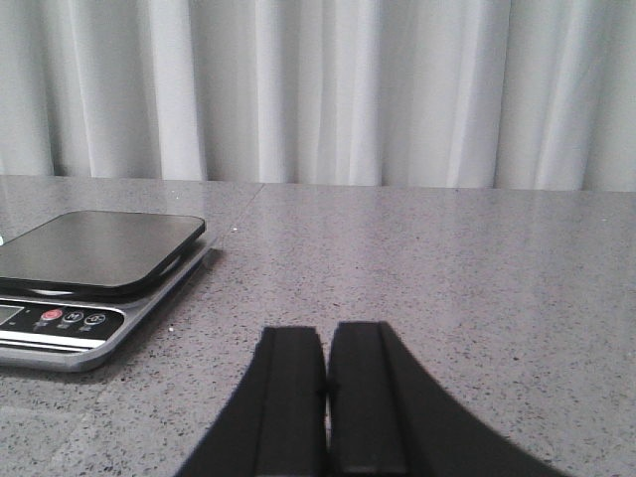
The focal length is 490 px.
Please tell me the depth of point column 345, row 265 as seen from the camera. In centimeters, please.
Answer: Roughly 44.8 centimeters from the viewpoint.
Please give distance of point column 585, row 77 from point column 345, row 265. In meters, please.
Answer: That's roughly 0.464 meters.
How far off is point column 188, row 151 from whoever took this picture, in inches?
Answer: 28.7 inches or so.
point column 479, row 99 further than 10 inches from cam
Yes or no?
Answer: Yes
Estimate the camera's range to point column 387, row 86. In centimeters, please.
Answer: It's 69.0 centimeters away.
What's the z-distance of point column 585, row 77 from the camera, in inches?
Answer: Its depth is about 26.1 inches.
